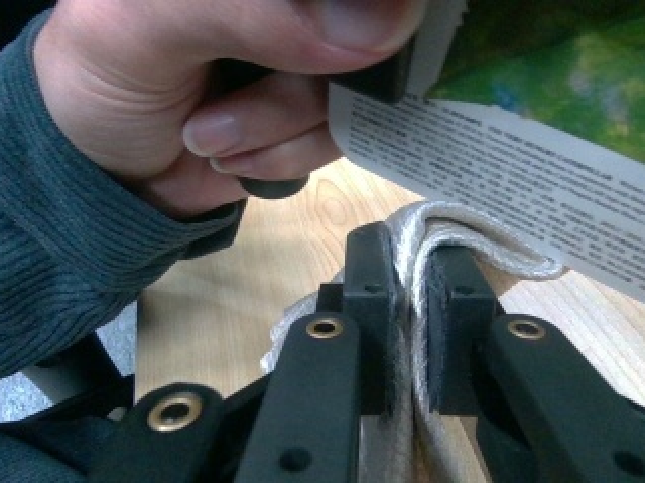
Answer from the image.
<question>How far does the surface at 452,266 sit from the surface at 277,316?
a) 15 cm b) 27 cm</question>
<answer>a</answer>
<question>Between the surface at 541,304 and the surface at 452,266, which is nearer the lens?
a) the surface at 452,266 b) the surface at 541,304</question>
<answer>a</answer>
<question>Depth reading at the surface at 277,316?
a) 14 cm b) 23 cm</question>
<answer>b</answer>
